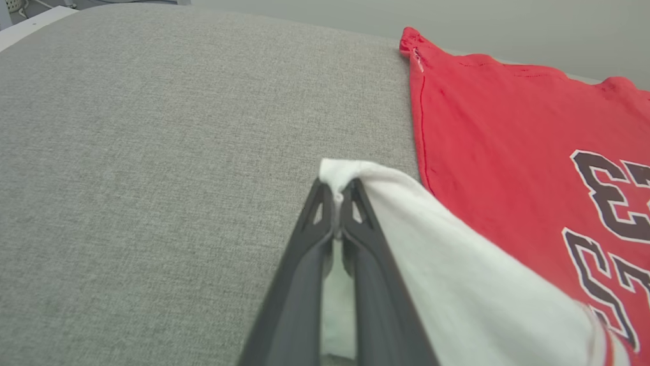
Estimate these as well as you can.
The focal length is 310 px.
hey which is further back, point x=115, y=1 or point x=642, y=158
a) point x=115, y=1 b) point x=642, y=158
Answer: a
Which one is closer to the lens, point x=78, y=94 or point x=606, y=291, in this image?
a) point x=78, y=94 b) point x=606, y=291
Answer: b
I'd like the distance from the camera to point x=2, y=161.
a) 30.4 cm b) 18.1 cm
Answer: b
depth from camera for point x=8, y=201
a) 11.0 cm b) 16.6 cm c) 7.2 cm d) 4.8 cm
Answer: b
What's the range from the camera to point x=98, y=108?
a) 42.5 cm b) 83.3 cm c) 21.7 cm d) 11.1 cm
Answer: c
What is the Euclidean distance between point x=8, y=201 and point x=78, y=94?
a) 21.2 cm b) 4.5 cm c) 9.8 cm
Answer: c
